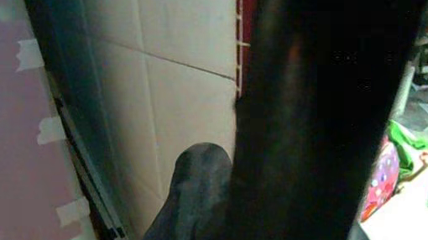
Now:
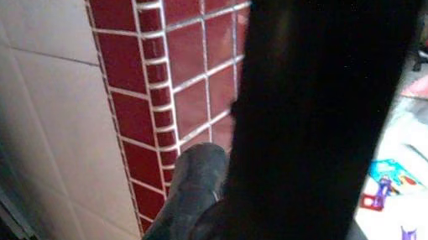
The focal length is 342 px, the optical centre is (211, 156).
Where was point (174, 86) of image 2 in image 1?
hidden
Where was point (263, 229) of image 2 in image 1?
on the gripper
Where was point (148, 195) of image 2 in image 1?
hidden
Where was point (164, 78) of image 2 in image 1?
hidden
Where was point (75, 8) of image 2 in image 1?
[221, 21]
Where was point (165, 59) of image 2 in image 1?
hidden
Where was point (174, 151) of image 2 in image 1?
hidden
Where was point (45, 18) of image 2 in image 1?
[187, 27]
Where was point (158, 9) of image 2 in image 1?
hidden
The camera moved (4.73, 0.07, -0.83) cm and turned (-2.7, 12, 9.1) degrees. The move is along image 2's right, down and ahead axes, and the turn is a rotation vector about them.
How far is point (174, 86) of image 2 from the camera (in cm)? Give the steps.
Same point in image 1: hidden, so can't triangulate
Estimated depth ≈ 27.9 cm
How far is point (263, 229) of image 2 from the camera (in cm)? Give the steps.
Same point in image 1: it moves with the camera, so can't triangulate
Estimated depth ≈ 5.6 cm
